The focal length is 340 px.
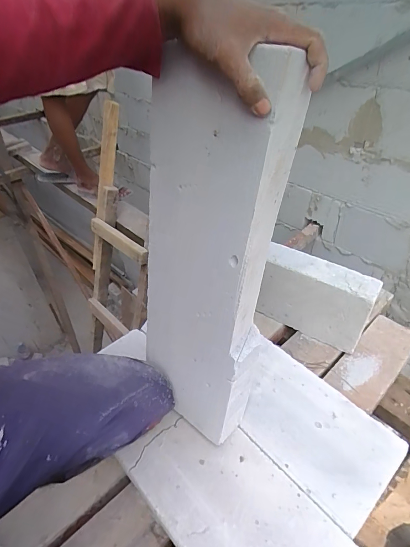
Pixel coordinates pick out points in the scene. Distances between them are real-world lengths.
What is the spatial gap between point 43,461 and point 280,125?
20.61 inches

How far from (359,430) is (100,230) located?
3.698 feet

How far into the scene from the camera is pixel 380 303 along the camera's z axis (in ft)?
3.108

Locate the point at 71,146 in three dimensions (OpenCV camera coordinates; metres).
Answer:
(-0.572, -0.542, 1.452)

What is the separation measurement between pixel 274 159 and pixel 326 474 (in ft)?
1.740

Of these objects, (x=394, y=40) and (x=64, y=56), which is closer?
(x=64, y=56)

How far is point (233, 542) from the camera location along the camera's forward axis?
520 mm

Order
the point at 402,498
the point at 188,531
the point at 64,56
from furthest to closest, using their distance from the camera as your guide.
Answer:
the point at 402,498, the point at 188,531, the point at 64,56

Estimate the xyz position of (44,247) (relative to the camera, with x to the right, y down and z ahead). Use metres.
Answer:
(-1.183, -0.193, 2.506)

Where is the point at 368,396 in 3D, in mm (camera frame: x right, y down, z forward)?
(367, 276, 764)

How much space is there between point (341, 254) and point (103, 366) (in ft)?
3.818

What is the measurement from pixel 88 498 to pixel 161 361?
0.295 m

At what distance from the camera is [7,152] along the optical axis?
2.004m

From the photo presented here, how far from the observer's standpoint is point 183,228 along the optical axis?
48.7 cm

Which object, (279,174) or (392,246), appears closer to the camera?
(279,174)

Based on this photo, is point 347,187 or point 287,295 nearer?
point 287,295

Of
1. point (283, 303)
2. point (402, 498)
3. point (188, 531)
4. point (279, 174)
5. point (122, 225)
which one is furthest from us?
point (402, 498)

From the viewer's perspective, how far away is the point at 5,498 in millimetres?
438

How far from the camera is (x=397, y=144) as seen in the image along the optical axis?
107.5 cm

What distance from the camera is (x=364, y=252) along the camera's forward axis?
4.431ft

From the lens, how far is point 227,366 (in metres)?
0.509

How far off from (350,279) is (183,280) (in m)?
0.426

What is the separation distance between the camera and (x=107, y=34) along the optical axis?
1.048 ft
